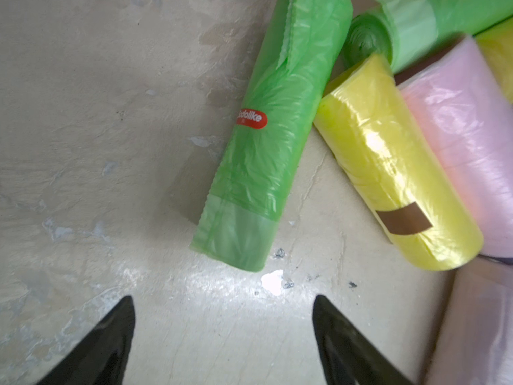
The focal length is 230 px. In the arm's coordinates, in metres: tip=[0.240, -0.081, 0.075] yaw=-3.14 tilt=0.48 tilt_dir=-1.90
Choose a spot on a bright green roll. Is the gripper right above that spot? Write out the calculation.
Bright green roll: pixel (313, 10)
Where the gripper would land: (211, 255)
Error right in the picture ≈ 0.045 m
Error up in the picture ≈ 0.125 m
Picture right, in the arm's axes = (cos(yaw), sin(yaw)) = (cos(-3.14), sin(-3.14)) = (-1.000, -0.002)
Picture up, in the arm's axes = (-sin(yaw), cos(yaw)) = (0.002, -1.000)
Move = error right × picture right + error up × picture up = 0.045 × (-1.000, -0.002) + 0.125 × (0.002, -1.000) = (-0.045, -0.125) m
Goal = tip + move = (0.240, -0.081) + (-0.045, -0.125) = (0.195, -0.206) m
Distance to move = √((-0.045)² + (-0.125)²) = 0.133 m
Lined up (within 0.02 m)? 0.133 ≥ 0.02, so no
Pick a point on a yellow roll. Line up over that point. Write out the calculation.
Yellow roll: pixel (365, 123)
Where the gripper would land: (211, 255)
Error right in the picture ≈ 0.078 m
Error up in the picture ≈ 0.076 m
Picture right, in the arm's axes = (cos(yaw), sin(yaw)) = (cos(-3.14), sin(-3.14)) = (-1.000, -0.002)
Picture up, in the arm's axes = (-sin(yaw), cos(yaw)) = (0.002, -1.000)
Move = error right × picture right + error up × picture up = 0.078 × (-1.000, -0.002) + 0.076 × (0.002, -1.000) = (-0.078, -0.076) m
Goal = tip + move = (0.240, -0.081) + (-0.078, -0.076) = (0.162, -0.157) m
Distance to move = √((-0.078)² + (-0.076)²) = 0.109 m
Lined up before the move (within 0.02 m)? 0.109 ≥ 0.02, so no
